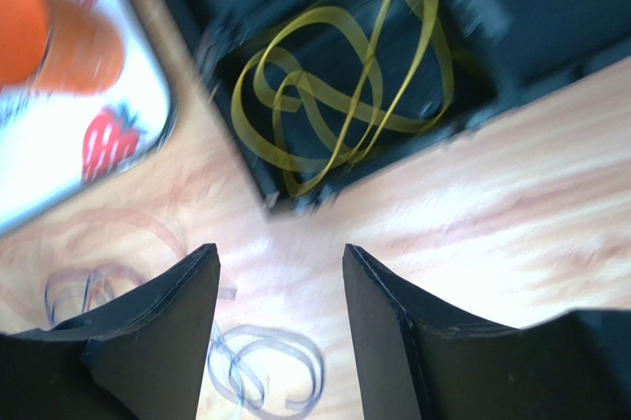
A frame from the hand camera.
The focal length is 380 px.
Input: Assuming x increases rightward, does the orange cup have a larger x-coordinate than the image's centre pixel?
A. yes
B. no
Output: B. no
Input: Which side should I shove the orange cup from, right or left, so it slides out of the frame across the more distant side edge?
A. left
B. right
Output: A. left
